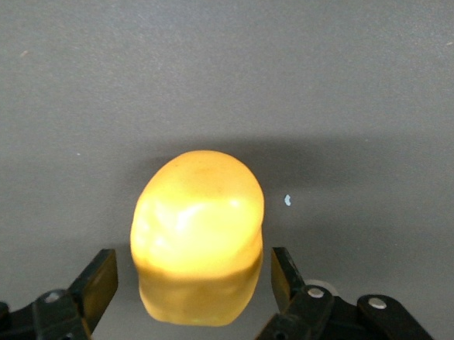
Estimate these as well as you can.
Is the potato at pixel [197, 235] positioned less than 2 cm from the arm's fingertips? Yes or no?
No.
